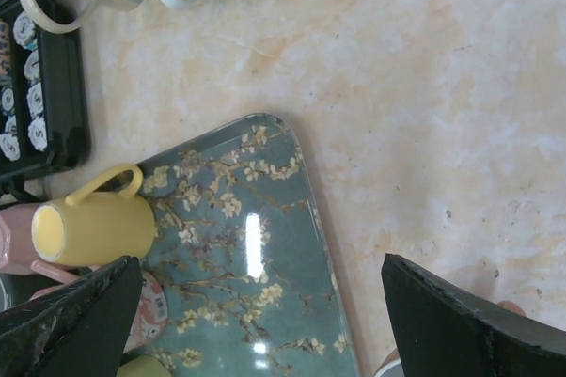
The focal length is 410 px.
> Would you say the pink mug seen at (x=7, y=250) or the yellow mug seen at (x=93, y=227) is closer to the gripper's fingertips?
the yellow mug
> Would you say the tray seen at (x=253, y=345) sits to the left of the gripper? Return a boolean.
true
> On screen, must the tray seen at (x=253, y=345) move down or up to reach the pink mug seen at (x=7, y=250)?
up
